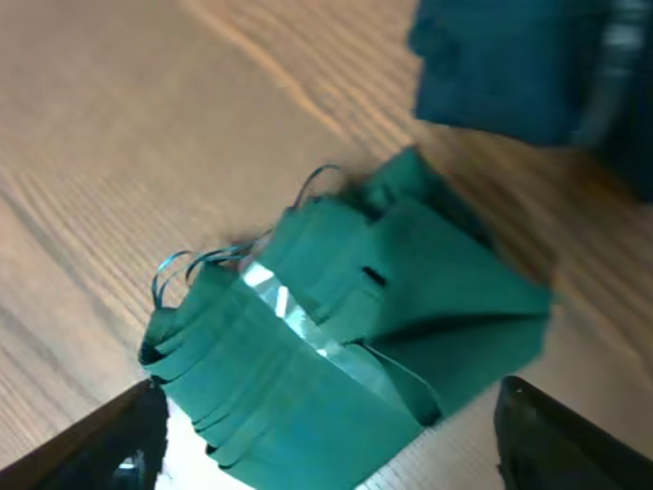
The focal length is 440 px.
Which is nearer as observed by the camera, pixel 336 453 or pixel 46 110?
pixel 336 453

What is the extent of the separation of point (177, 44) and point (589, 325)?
1.029 feet

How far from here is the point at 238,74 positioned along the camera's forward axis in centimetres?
29.3

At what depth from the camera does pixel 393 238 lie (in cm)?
20.2

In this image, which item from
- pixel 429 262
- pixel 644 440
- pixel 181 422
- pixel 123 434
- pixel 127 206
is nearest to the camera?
pixel 123 434

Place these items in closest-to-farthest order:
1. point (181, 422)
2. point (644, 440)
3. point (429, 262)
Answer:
point (429, 262) < point (644, 440) < point (181, 422)

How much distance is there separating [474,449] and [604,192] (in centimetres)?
16.1

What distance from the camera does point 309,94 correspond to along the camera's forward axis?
0.925 ft

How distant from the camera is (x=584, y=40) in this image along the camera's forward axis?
0.21 meters

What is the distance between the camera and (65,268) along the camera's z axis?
306 mm

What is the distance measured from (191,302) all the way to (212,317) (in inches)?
0.70

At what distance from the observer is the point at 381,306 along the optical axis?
202 mm

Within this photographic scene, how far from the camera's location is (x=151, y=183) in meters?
0.30

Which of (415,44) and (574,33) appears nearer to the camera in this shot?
(574,33)

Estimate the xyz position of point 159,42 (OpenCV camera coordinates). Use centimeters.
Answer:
(-11.7, -14.1, 30.6)

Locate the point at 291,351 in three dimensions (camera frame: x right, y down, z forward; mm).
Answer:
(-18, 55, 227)

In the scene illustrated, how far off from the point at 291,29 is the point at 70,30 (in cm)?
17.1

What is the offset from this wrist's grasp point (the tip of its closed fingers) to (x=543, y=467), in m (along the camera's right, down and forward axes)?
(0.040, 0.005, -0.018)

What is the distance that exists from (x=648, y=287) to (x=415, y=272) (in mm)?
139

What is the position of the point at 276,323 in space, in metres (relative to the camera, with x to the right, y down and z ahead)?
(-0.025, 0.040, 0.226)

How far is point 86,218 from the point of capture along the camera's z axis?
1.003ft

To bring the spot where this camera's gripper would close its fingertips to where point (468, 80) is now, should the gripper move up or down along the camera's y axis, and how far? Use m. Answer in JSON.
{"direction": "up", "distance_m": 0.118}

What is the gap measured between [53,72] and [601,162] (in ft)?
1.22

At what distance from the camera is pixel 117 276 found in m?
0.30

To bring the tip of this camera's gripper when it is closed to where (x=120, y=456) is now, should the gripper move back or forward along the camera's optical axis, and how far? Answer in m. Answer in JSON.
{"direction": "back", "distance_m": 0.020}

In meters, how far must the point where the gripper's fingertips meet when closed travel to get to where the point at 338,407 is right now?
0.14

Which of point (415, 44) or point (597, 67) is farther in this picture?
point (415, 44)
